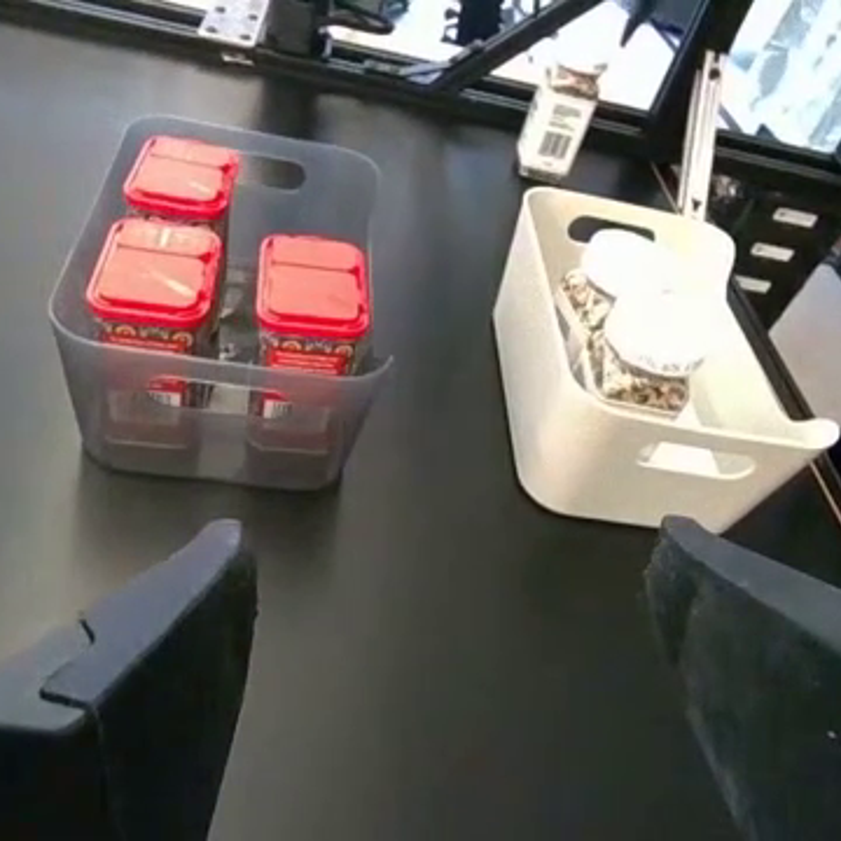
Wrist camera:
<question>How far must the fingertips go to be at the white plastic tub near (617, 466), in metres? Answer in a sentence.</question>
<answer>The gap from the gripper tips to the white plastic tub near (617, 466) is around 0.261 m.</answer>
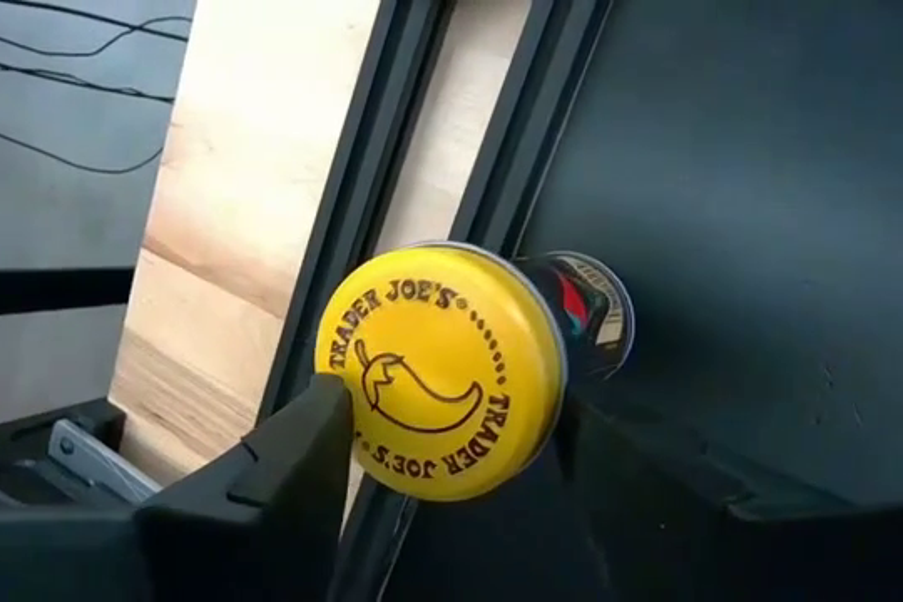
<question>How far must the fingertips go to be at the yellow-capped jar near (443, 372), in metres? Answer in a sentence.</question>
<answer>The gap from the gripper tips to the yellow-capped jar near (443, 372) is around 0.018 m.</answer>
